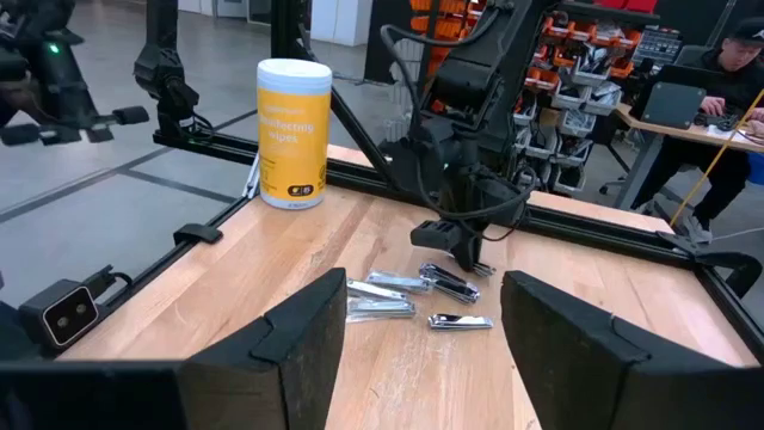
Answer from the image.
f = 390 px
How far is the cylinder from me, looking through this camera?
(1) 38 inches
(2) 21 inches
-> (2)
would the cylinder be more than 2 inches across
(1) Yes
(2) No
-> (1)
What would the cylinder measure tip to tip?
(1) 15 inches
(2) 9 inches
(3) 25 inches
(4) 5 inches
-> (2)
